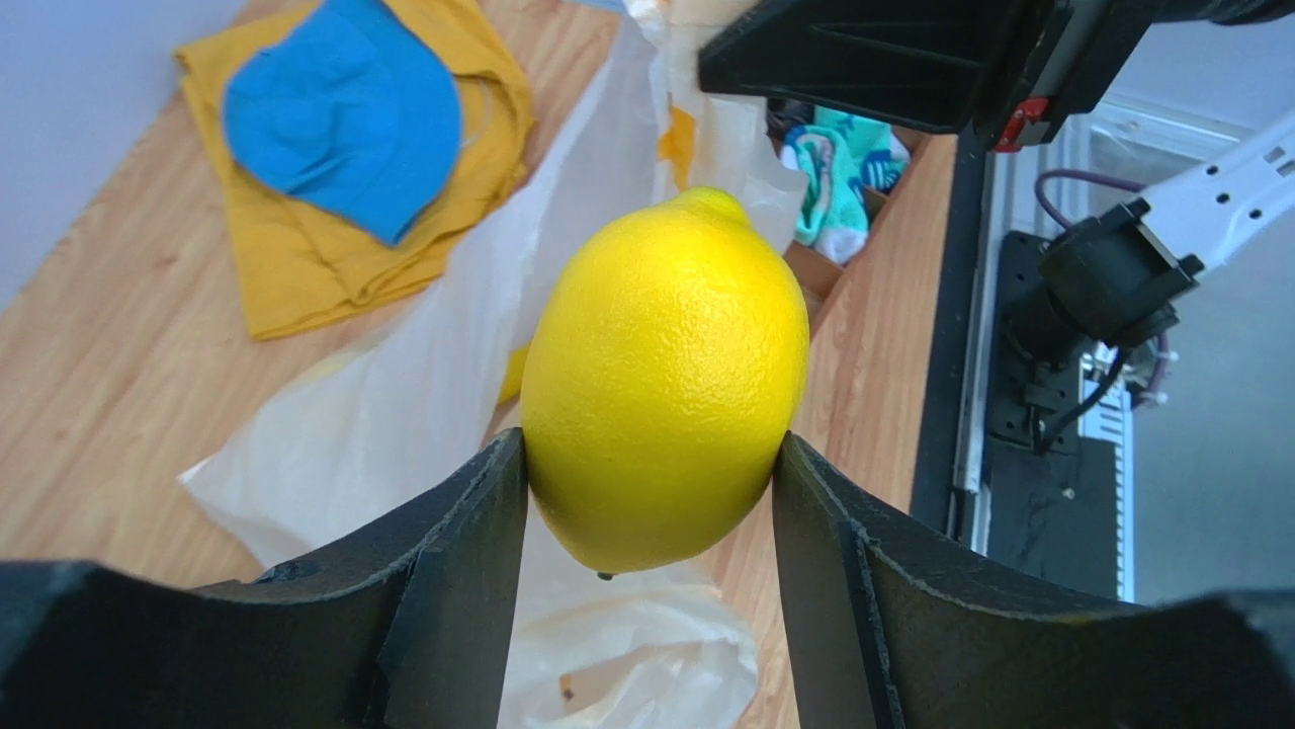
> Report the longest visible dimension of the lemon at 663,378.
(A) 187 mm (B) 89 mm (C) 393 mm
B
